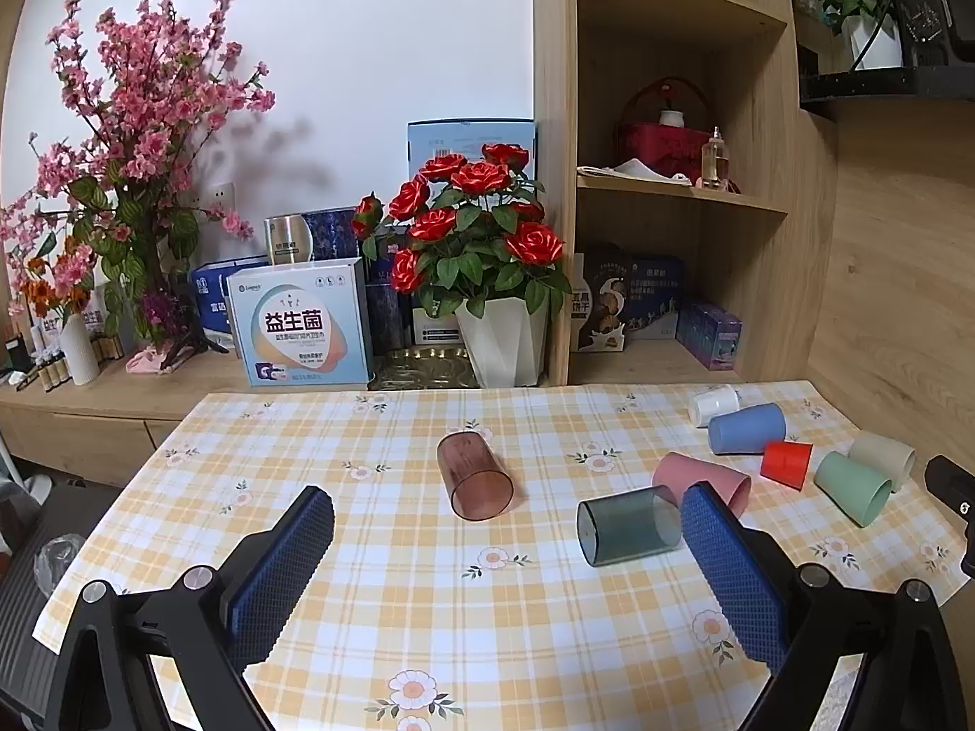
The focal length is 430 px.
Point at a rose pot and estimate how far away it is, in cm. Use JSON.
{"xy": [505, 341], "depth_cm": 71.4}
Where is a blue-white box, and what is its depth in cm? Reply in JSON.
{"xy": [298, 319], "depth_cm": 74.6}
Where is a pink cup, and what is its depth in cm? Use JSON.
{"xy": [676, 471], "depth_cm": 45.1}
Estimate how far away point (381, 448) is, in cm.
57.7
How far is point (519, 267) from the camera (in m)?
0.64
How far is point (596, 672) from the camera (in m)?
0.28
